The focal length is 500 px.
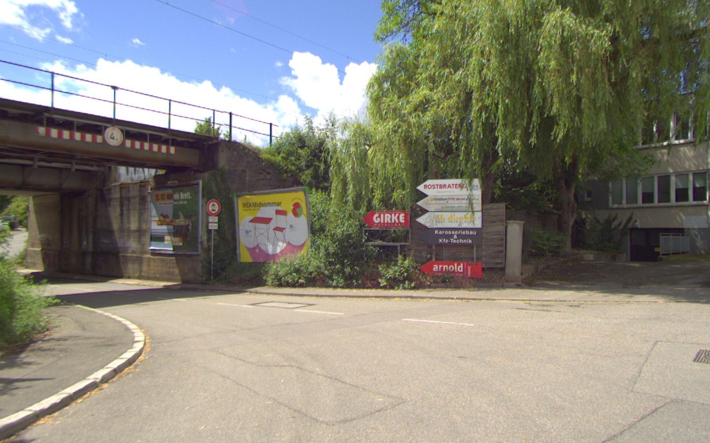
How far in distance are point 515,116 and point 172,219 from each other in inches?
555

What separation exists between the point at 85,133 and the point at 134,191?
7.16m

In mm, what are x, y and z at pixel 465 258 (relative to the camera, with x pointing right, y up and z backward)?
(3267, -1044, -14992)

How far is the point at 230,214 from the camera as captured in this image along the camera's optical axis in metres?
20.3

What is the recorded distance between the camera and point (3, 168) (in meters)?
23.5

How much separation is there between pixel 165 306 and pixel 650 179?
27.0 metres

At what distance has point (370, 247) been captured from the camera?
15794 mm

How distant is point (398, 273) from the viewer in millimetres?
15044

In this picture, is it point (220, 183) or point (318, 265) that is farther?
point (220, 183)

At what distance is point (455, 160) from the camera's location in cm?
1565

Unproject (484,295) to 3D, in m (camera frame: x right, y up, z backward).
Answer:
(3.27, -1.81, -12.79)

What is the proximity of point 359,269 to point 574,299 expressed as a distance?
6.23 m

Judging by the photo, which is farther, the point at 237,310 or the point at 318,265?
the point at 318,265

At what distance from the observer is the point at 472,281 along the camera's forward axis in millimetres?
14461

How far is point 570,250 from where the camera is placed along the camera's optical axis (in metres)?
24.2

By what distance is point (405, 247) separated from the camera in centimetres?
1608

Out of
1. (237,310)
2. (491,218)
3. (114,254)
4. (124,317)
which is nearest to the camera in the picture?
(124,317)

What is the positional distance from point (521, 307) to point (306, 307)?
4.70 m

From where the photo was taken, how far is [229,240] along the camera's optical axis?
20.3 m

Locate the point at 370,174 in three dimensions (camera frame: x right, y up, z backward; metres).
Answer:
(0.56, 1.69, -18.54)

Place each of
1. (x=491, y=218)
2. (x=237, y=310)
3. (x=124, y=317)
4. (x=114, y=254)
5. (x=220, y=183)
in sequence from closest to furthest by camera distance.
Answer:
1. (x=124, y=317)
2. (x=237, y=310)
3. (x=491, y=218)
4. (x=220, y=183)
5. (x=114, y=254)

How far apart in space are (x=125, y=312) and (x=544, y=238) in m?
17.6

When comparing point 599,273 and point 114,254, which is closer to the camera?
point 599,273
